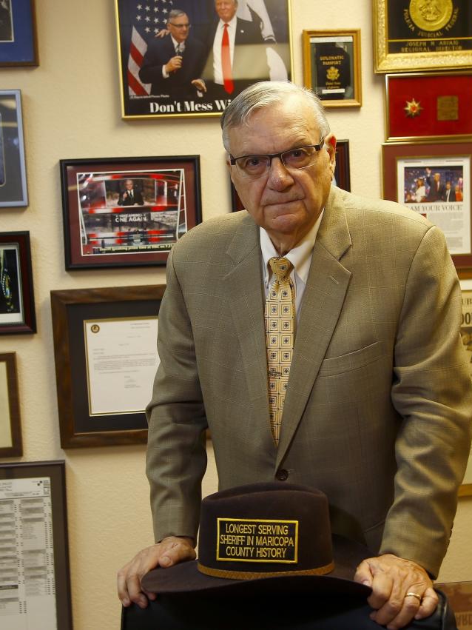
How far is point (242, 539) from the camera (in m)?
1.121
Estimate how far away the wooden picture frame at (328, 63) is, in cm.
224.4
